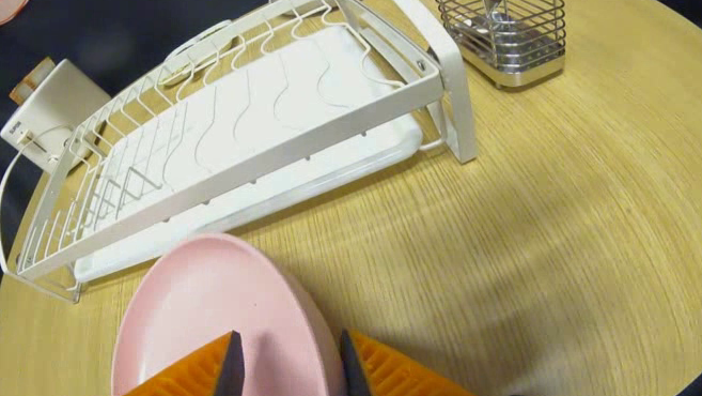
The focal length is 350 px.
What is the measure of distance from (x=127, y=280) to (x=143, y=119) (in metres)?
0.317

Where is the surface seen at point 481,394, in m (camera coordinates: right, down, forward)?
(0.065, 0.100, 0.127)

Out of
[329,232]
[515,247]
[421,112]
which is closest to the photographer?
[515,247]

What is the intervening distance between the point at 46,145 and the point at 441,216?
0.563 m

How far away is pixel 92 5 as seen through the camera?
18.53 inches

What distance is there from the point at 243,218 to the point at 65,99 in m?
0.463

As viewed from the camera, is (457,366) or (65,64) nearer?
(457,366)

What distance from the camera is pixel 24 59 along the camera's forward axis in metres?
0.495

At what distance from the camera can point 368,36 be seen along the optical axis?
12.19 inches

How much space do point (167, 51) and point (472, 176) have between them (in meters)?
0.721

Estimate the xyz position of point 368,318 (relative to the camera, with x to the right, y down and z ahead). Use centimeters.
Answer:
(1.1, 7.1, 17.3)

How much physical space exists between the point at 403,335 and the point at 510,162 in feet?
0.425

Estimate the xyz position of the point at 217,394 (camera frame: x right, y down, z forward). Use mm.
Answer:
(-39, 74, 90)

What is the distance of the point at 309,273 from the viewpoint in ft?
0.665

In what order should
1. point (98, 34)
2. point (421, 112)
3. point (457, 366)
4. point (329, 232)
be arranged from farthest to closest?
point (98, 34) > point (421, 112) > point (329, 232) > point (457, 366)

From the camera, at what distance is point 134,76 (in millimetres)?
653

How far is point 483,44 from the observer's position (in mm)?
221

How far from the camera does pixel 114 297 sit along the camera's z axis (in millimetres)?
253

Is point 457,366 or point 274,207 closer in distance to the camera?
point 457,366

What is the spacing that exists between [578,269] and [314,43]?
37.1cm

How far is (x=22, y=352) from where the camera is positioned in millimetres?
242

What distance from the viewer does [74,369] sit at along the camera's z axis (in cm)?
21.1

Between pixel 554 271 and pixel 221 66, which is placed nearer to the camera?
pixel 554 271
